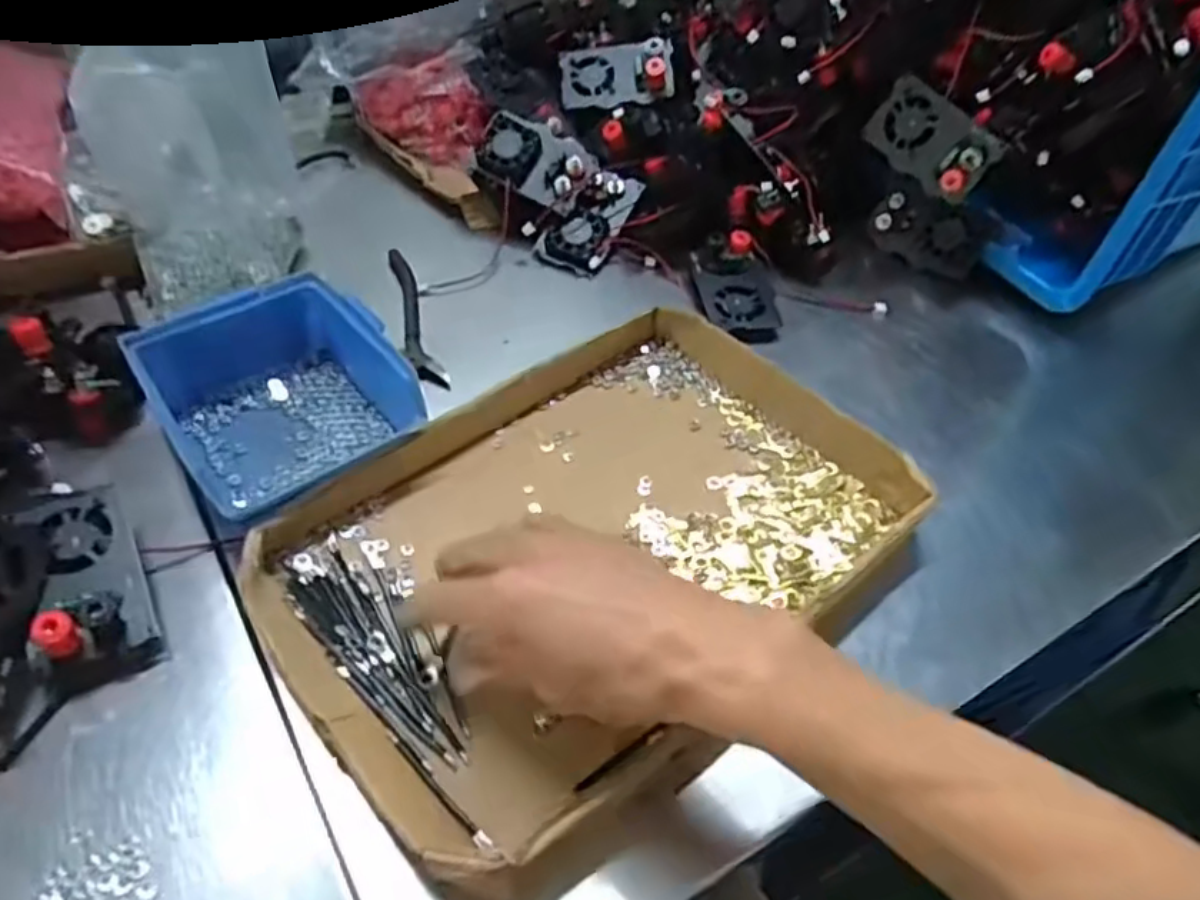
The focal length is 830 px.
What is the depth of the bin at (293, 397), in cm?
48.9
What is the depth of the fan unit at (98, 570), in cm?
41.3
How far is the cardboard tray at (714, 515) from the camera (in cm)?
46.2
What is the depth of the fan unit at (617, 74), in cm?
68.5
